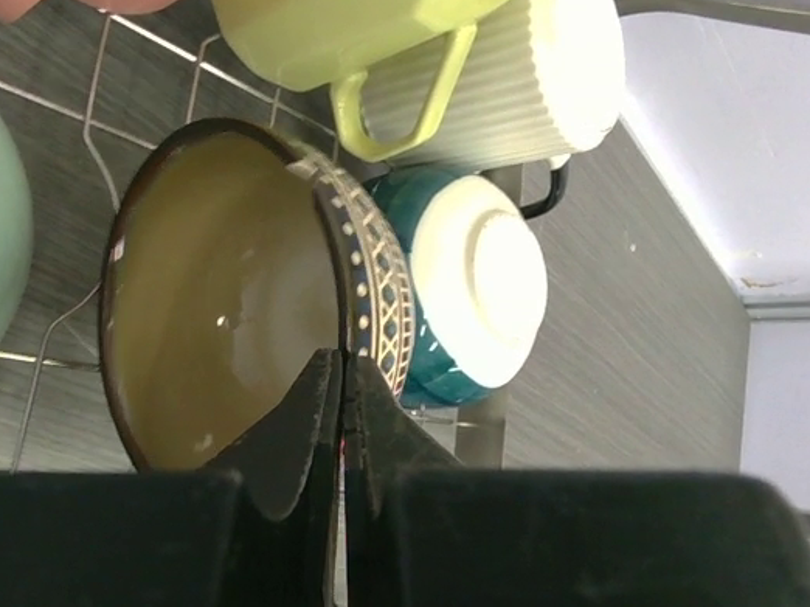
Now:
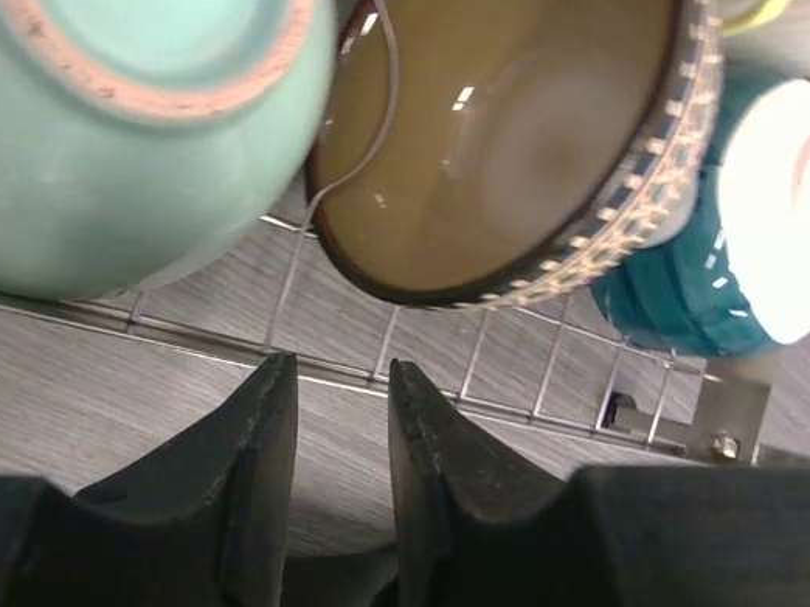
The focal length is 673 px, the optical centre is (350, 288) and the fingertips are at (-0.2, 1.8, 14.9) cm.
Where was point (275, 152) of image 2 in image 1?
out of view
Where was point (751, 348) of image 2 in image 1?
[476, 394]
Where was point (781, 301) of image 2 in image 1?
[483, 356]
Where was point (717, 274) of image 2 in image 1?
[429, 340]
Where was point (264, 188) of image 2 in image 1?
out of view
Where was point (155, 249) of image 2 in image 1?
out of view
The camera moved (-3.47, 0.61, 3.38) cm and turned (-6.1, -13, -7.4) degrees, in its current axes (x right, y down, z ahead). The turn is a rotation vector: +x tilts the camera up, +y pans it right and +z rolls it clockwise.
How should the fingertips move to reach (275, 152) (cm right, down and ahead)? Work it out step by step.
Match in image 1: out of view, so can't triangulate
Depth ≈ 13.5 cm
Right of the camera = (x - centre x) × depth / focal length = (275 - 350) × 13.5 / 673 = -1.5 cm
Down from the camera = (y - centre y) × depth / focal length = (152 - 288) × 13.5 / 673 = -2.7 cm
Offset = (right, down, depth) - fingertips = (-1.5, -2.7, 13.5) - (-0.2, 1.8, 14.9) = (-1.3, -4.5, -1.4) cm
Between the fingers? no
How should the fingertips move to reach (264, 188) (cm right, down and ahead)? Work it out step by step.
Match in image 1: out of view, so can't triangulate
Depth ≈ 14.2 cm
Right of the camera = (x - centre x) × depth / focal length = (264 - 350) × 14.2 / 673 = -1.8 cm
Down from the camera = (y - centre y) × depth / focal length = (188 - 288) × 14.2 / 673 = -2.1 cm
Offset = (right, down, depth) - fingertips = (-1.8, -2.1, 14.2) - (-0.2, 1.8, 14.9) = (-1.6, -3.9, -0.7) cm
Between the fingers? no
